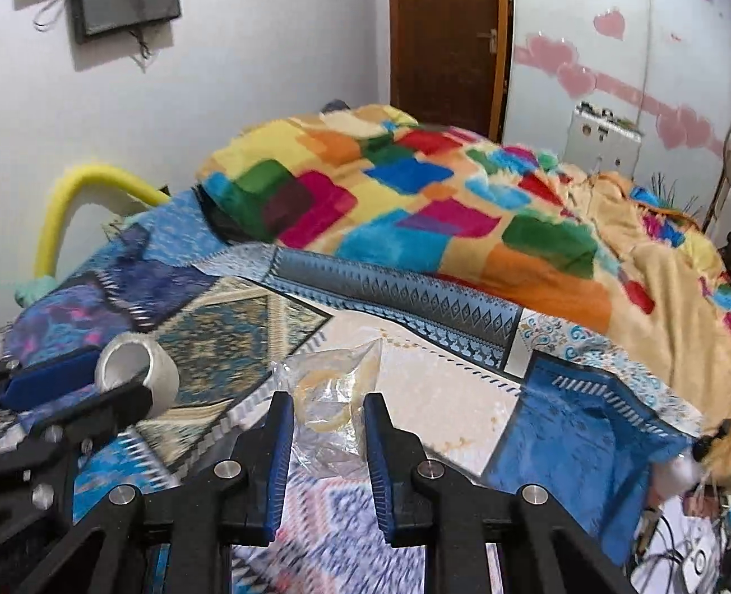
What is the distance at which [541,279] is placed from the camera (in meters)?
0.40

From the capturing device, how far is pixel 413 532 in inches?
2.47

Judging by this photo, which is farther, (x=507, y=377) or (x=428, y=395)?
(x=507, y=377)

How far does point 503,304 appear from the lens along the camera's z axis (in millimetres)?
391

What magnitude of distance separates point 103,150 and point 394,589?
52.17 inches

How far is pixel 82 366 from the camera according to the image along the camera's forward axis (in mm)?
113

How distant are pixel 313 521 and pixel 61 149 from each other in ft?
3.95

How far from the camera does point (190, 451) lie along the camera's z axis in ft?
0.84

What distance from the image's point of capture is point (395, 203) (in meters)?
0.57

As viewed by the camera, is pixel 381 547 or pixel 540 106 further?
pixel 540 106

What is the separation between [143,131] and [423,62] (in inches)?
82.42

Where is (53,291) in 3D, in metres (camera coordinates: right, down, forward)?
(-0.479, -0.019, 0.374)

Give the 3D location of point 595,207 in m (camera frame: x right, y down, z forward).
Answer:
(0.599, -0.238, 0.730)

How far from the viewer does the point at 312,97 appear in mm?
1789

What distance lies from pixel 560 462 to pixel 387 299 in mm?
296

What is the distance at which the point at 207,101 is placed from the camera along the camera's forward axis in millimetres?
1169

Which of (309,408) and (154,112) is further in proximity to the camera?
(154,112)
